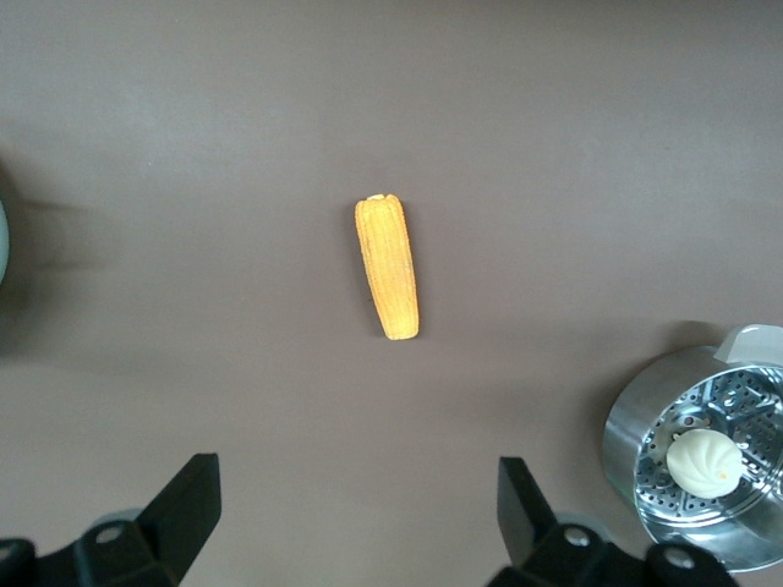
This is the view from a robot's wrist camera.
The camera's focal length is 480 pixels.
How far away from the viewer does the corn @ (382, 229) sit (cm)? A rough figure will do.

48 cm or so.

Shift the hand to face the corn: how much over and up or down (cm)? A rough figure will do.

Move 0 cm right and 9 cm up to align with the corn.

